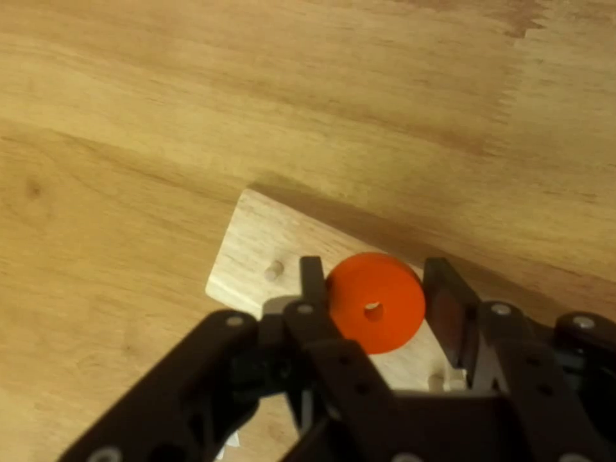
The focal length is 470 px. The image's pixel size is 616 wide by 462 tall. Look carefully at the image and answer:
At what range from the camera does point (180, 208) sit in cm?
22.1

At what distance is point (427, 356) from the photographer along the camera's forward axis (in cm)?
20.1

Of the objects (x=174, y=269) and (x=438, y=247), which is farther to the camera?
(x=174, y=269)

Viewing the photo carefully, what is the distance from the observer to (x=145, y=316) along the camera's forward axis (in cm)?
23.6

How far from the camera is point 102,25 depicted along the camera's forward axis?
213 mm

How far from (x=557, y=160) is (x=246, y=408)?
0.149m

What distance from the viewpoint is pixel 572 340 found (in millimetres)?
118

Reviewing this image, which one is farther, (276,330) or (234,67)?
(234,67)

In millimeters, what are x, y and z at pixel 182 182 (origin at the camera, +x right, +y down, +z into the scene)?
(-59, -23, 219)

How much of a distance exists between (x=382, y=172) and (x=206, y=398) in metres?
0.131

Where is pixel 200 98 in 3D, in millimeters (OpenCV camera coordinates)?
(-48, -60, 210)

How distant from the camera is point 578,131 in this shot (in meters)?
0.183

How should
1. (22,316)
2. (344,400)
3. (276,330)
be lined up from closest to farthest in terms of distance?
(344,400)
(276,330)
(22,316)

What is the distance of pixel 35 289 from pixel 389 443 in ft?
0.775

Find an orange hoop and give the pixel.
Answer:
(375,305)

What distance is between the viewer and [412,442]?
7.3 cm

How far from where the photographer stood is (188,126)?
0.213 metres

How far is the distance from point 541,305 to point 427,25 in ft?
0.398
